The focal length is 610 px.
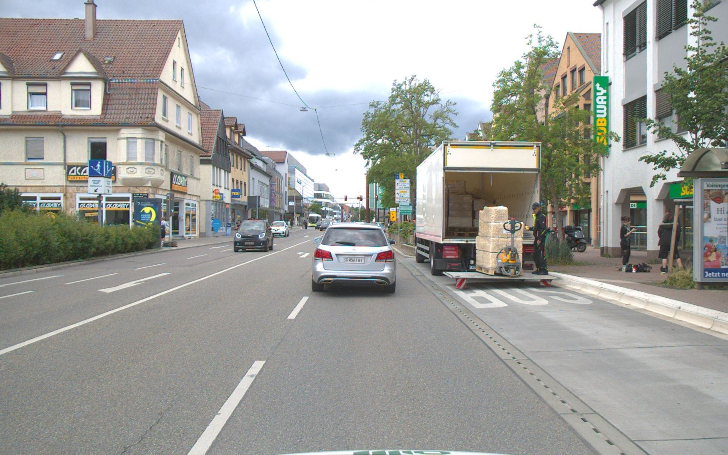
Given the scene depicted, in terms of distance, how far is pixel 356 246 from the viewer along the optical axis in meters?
12.3

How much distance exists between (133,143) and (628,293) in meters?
34.0

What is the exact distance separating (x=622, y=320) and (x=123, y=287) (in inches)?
405

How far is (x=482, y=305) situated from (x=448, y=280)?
516 centimetres

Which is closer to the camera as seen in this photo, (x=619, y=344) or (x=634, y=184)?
(x=619, y=344)

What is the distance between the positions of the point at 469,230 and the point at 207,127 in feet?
143

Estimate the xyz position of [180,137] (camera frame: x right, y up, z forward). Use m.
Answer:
(-13.34, 5.77, 43.11)

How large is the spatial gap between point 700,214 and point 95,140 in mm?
36110

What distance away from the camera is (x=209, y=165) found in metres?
55.2

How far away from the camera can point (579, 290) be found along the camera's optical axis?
1324cm

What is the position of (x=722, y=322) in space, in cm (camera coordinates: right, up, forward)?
(491, -131, 852)

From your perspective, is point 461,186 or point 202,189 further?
point 202,189

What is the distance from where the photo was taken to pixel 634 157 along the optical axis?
76.9ft

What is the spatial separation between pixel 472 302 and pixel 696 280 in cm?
525

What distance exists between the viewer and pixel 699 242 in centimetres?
1252

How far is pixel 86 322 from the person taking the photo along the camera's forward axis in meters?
8.76

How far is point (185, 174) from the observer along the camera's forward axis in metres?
46.4

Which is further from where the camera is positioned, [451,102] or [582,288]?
[451,102]

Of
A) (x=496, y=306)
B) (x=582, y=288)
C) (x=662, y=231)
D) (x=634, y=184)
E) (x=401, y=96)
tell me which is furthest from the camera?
(x=401, y=96)

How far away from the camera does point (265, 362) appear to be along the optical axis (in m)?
6.69

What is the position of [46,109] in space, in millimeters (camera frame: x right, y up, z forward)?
(-20356, 6895, 38579)

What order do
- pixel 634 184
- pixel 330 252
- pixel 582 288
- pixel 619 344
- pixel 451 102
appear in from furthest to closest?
pixel 451 102
pixel 634 184
pixel 582 288
pixel 330 252
pixel 619 344

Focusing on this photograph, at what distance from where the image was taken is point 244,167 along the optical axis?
7163 cm
